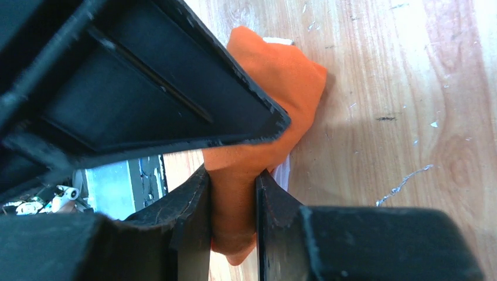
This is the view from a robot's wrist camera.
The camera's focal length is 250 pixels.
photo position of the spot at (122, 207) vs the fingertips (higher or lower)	lower
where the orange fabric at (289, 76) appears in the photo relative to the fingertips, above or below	above
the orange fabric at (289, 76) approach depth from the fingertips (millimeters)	9
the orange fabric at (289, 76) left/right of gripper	right
